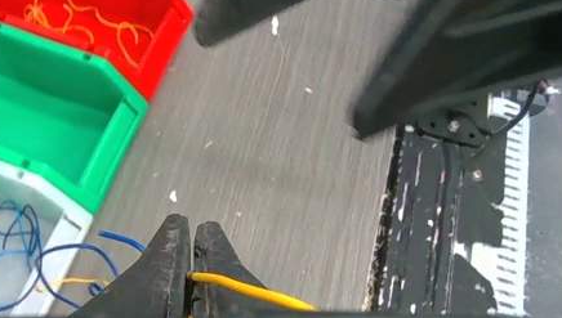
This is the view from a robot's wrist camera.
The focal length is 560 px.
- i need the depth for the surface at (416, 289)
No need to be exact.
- 21 in.
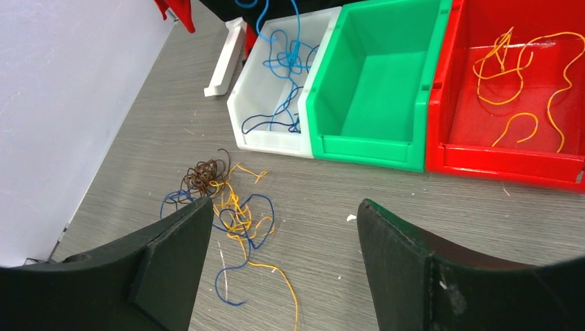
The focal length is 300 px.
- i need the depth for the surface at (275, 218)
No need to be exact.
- 15 in.
